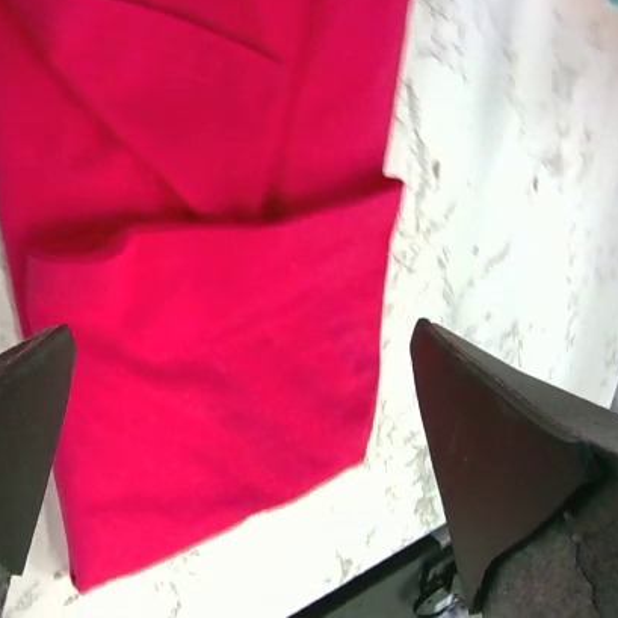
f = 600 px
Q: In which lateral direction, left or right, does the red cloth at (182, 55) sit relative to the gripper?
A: left
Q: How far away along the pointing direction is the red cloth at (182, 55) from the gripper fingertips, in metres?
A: around 0.159 m
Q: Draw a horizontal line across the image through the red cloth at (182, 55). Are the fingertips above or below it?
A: below
